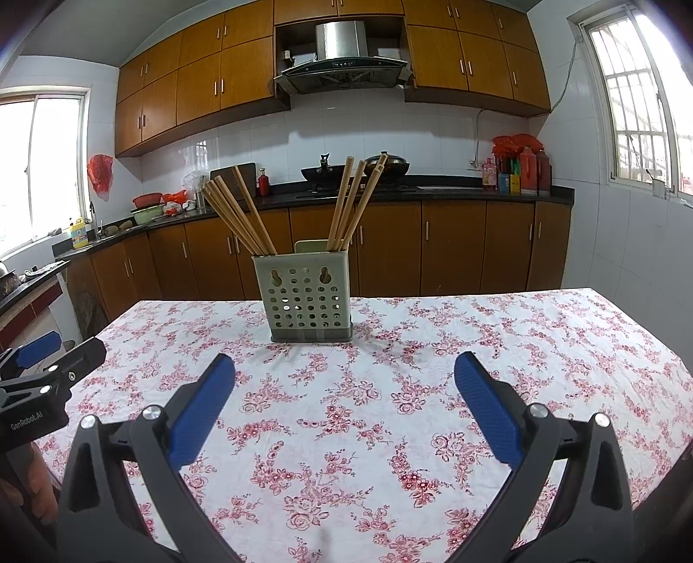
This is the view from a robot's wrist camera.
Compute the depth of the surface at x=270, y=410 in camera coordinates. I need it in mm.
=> 271mm.
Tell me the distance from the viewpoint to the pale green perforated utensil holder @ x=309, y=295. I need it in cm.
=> 37.0cm.
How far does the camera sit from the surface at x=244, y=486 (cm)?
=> 17.7cm.
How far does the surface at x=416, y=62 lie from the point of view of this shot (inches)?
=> 48.6in.
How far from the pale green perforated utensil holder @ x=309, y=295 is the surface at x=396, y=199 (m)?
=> 1.196m.
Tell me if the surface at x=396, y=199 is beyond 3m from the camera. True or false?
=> False.
